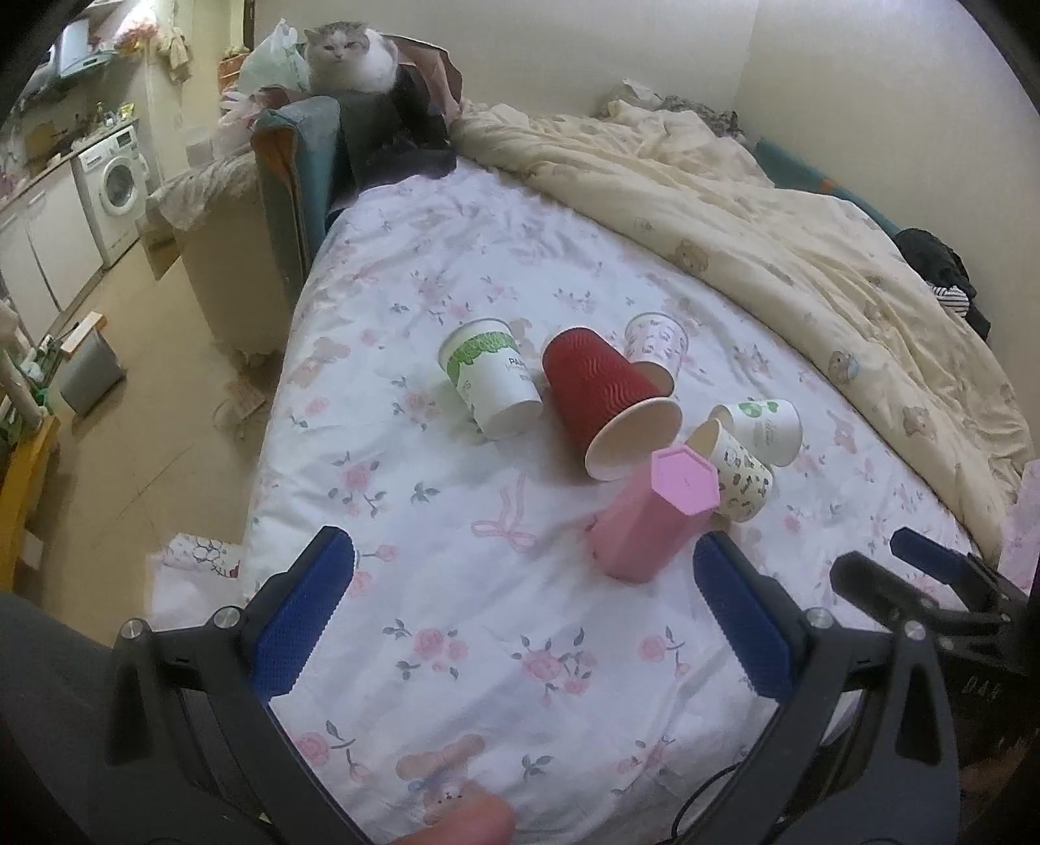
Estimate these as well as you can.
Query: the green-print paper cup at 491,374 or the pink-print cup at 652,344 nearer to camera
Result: green-print paper cup
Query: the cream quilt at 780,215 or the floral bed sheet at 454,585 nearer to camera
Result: floral bed sheet
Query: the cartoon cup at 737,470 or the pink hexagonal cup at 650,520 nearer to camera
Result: pink hexagonal cup
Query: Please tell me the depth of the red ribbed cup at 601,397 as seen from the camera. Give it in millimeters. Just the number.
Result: 289
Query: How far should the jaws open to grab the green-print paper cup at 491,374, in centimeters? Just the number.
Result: 5.8
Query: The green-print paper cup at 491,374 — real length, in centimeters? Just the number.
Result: 9.7
